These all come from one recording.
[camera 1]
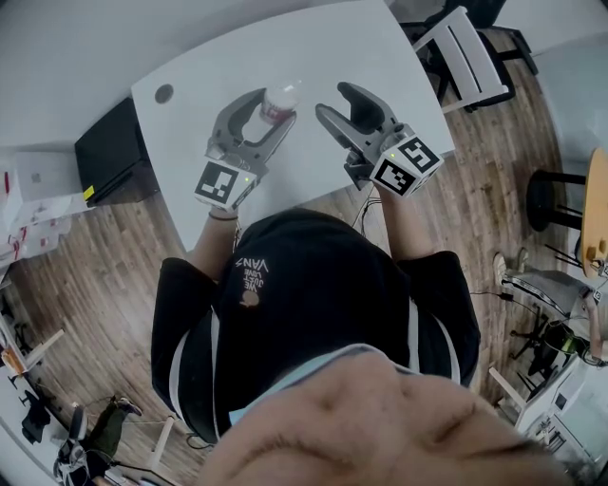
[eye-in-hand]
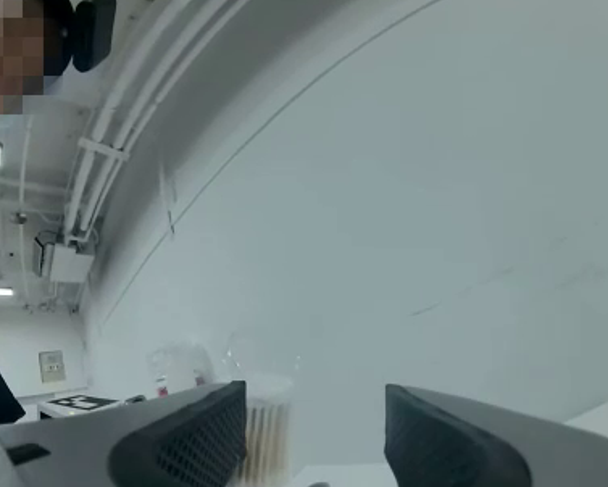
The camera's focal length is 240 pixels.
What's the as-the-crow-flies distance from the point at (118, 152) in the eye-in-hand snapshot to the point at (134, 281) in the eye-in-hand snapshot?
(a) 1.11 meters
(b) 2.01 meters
a
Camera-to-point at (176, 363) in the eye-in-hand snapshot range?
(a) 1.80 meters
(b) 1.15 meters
b
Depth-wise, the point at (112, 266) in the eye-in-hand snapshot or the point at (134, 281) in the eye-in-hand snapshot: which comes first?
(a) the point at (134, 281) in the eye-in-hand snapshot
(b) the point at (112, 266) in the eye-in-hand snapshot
a
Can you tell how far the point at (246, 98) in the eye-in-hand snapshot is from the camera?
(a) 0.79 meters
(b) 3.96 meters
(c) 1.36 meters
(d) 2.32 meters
c
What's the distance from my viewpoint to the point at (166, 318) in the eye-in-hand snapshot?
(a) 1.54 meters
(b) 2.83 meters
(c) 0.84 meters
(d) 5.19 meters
a
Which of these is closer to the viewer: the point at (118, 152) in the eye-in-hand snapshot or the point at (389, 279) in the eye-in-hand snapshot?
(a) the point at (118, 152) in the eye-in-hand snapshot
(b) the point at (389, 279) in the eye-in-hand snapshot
b
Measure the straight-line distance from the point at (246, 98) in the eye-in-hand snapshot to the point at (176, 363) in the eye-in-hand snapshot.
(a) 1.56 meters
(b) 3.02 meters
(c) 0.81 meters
a
